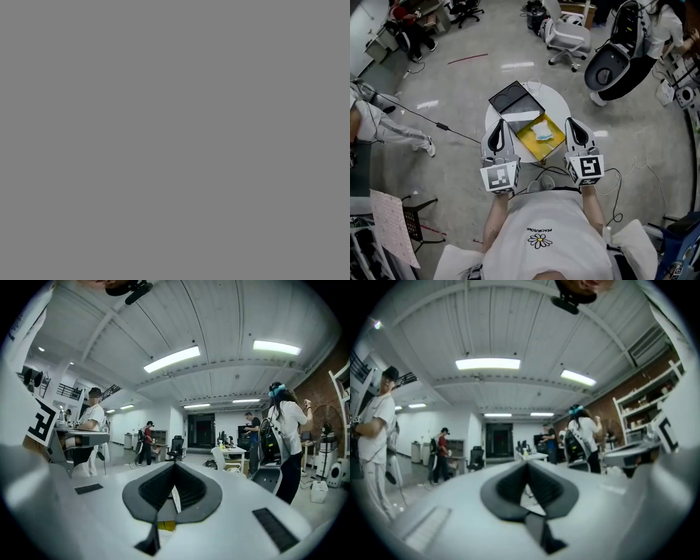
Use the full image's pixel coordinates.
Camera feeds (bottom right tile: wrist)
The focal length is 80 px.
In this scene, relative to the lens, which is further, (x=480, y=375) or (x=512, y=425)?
(x=512, y=425)

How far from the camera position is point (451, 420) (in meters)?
2.417

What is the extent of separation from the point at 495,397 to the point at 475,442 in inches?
76.75

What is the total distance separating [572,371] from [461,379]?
268.7cm

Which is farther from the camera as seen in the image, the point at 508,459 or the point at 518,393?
the point at 508,459

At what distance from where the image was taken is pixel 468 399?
8.849 feet

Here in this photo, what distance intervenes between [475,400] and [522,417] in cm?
242.2

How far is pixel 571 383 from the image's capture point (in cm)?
236.7

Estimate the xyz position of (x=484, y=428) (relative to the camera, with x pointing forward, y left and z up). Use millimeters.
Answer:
(4136, 2140, -474)

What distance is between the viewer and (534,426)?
4.769 metres

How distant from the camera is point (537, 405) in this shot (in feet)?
12.385

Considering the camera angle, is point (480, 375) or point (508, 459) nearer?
point (480, 375)

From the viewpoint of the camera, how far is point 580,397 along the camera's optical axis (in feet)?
10.613

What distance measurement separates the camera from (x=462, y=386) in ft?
6.621

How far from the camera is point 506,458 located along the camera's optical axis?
13.352 feet

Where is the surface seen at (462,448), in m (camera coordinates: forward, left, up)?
(2.221, 2.009, -0.964)

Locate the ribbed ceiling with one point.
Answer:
(515, 329)

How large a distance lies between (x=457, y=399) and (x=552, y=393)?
3.600 m
